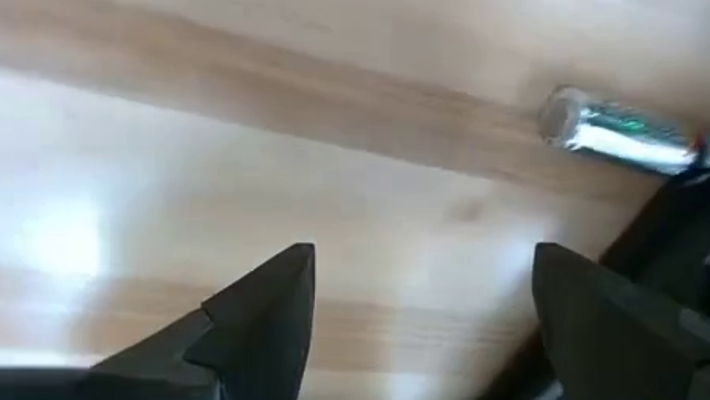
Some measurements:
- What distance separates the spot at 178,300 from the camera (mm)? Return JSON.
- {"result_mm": 144}
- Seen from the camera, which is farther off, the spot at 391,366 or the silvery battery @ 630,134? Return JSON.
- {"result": "spot at 391,366"}
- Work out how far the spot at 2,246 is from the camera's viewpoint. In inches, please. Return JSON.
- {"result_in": 4.8}
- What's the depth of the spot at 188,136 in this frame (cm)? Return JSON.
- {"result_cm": 10.8}
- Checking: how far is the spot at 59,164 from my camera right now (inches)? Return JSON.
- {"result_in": 4.3}
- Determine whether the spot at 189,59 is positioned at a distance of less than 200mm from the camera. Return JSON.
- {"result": true}
